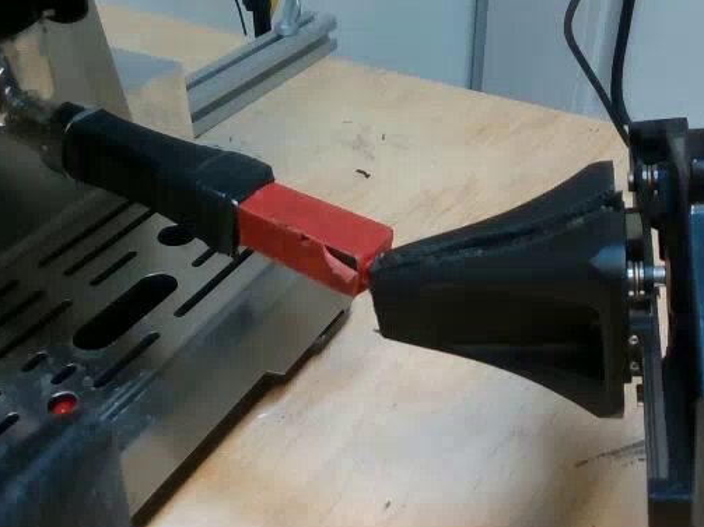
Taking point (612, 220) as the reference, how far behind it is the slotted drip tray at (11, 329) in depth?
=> 14.1 centimetres.
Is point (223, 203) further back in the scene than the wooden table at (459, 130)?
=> No.
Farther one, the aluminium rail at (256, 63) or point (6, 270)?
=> The aluminium rail at (256, 63).
